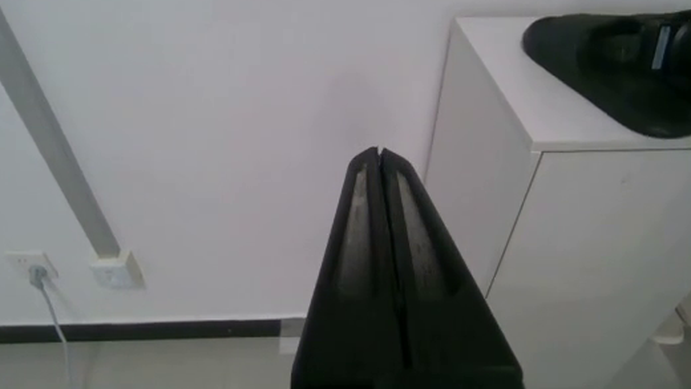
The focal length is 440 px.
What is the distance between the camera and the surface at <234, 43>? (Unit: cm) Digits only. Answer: 46.9
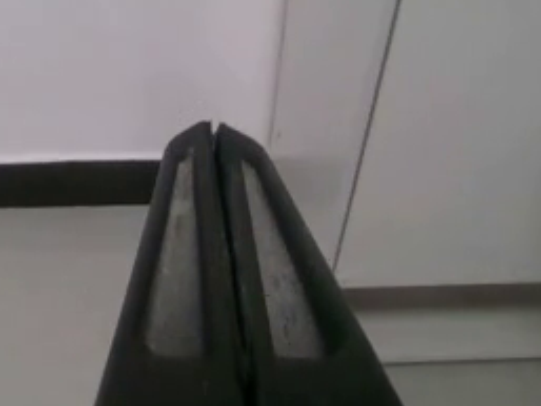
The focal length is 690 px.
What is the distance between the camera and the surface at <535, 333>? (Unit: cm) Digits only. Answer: 69.3
